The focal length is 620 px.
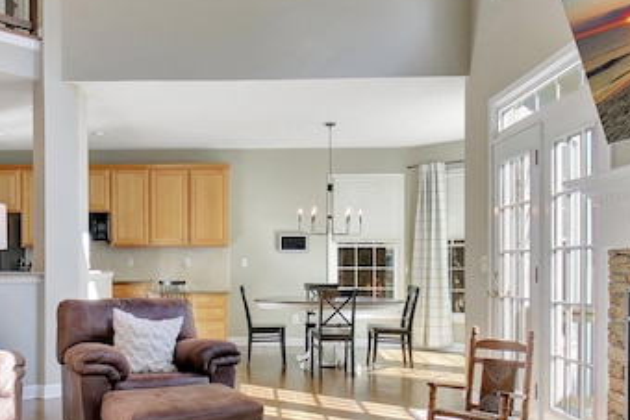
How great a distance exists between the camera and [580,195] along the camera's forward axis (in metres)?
3.71

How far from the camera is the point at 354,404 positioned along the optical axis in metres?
4.98

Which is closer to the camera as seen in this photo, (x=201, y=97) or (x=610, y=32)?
(x=610, y=32)

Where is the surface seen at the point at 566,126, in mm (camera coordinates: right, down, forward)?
(1383, -459, 3774)

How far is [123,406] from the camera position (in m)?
2.92

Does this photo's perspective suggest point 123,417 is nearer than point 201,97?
Yes

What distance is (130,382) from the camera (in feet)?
11.1

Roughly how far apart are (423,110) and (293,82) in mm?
1720

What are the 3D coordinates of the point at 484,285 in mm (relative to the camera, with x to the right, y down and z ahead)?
(1293, 604, 5055)

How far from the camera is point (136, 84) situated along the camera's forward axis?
536 centimetres

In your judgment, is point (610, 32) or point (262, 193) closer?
point (610, 32)

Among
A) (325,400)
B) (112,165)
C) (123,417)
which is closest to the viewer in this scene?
(123,417)

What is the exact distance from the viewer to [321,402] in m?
4.99

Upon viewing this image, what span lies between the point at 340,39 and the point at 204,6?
47.1 inches

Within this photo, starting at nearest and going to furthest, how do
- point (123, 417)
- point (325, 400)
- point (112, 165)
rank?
point (123, 417)
point (325, 400)
point (112, 165)

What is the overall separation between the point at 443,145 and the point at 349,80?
318cm

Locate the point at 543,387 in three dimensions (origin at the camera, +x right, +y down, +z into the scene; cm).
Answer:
(141, 112, 408)

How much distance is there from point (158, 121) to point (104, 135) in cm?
104

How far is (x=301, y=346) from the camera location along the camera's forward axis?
8.19 meters

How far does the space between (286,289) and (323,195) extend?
54.4 inches

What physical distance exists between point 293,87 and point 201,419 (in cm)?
347

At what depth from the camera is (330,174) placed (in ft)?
28.1

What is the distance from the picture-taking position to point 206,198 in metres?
8.00
